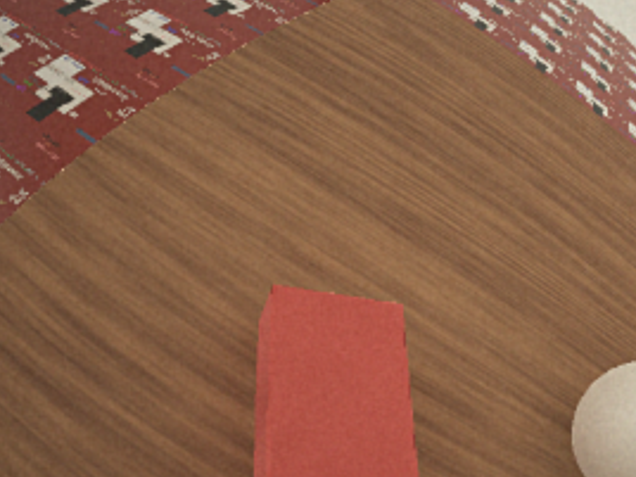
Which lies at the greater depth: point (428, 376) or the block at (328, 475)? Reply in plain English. Comparing how far point (428, 376) and the block at (328, 475) are from the camera, the farther is point (428, 376).
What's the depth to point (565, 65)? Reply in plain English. By my estimate, point (565, 65) is 244.4 cm from the camera.
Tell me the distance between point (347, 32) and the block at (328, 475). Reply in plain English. Measured point to point, point (347, 32) and the block at (328, 475) are 27.4 cm apart.
